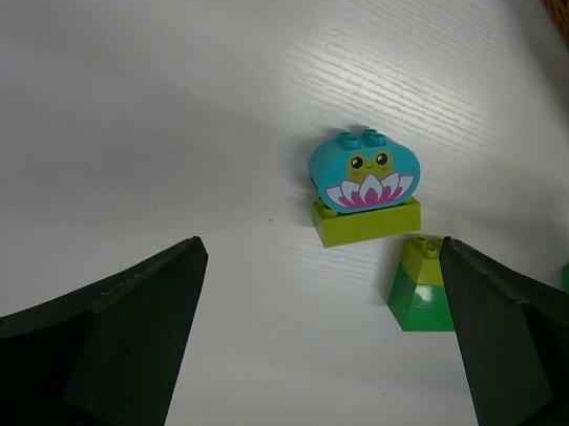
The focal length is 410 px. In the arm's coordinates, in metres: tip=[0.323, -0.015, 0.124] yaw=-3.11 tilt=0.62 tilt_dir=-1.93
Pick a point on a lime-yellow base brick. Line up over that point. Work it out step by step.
Lime-yellow base brick: pixel (339, 229)
Spot straight below the gripper: (279, 171)
Gap right in the picture ≈ 0.030 m
Gap up in the picture ≈ -0.032 m
Picture right, in the arm's axes = (cos(yaw), sin(yaw)) = (cos(-3.11), sin(-3.11)) = (-1.000, -0.032)
Picture up, in the arm's axes = (-sin(yaw), cos(yaw)) = (0.032, -1.000)
Move = gap right * picture right + gap up * picture up = 0.030 * (-1.000, -0.032) + (-0.032) * (0.032, -1.000) = (-0.031, 0.031) m
Goal = tip + move = (0.323, -0.015) + (-0.031, 0.031) = (0.292, 0.016) m
Distance to move = sqrt((-0.031)^2 + 0.031^2) = 0.044 m
Lined up already (within 0.02 m)? 0.044 >= 0.02, so no
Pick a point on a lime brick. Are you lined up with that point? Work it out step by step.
Lime brick: pixel (421, 250)
Spot straight below the gripper: (279, 171)
Gap right in the picture ≈ 0.092 m
Gap up in the picture ≈ -0.059 m
Picture right, in the arm's axes = (cos(yaw), sin(yaw)) = (cos(-3.11), sin(-3.11)) = (-1.000, -0.032)
Picture up, in the arm's axes = (-sin(yaw), cos(yaw)) = (0.032, -1.000)
Move = gap right * picture right + gap up * picture up = 0.092 * (-1.000, -0.032) + (-0.059) * (0.032, -1.000) = (-0.094, 0.056) m
Goal = tip + move = (0.323, -0.015) + (-0.094, 0.056) = (0.229, 0.041) m
Distance to move = sqrt((-0.094)^2 + 0.056^2) = 0.109 m
Lined up (within 0.02 m)? 0.109 >= 0.02, so no
